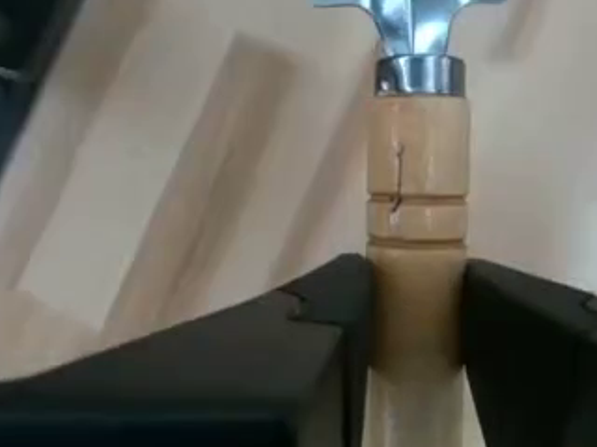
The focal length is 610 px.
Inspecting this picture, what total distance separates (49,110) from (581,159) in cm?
17.7

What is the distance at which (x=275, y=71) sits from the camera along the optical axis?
19.7 centimetres

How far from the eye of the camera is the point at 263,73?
0.649ft

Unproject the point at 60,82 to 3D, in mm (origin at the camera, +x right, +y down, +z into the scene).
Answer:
(-80, -48, 211)

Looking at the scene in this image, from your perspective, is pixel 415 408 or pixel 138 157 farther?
pixel 138 157

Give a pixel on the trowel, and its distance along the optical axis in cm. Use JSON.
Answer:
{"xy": [409, 123], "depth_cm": 9.3}

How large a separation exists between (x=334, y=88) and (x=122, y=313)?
0.104 m

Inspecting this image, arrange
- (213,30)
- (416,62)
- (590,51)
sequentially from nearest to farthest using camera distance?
(416,62), (590,51), (213,30)

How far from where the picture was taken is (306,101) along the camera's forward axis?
196 millimetres

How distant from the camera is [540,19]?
18.1cm

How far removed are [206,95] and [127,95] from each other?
2.7cm

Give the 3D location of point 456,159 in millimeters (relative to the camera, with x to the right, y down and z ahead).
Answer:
(25, -10, 94)

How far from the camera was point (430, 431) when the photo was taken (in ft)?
0.315

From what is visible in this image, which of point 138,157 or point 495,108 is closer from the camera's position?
point 495,108

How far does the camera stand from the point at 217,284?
0.673 feet

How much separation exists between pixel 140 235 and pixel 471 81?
0.394ft

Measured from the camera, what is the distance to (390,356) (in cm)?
9.5

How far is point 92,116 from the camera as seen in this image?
21.0cm
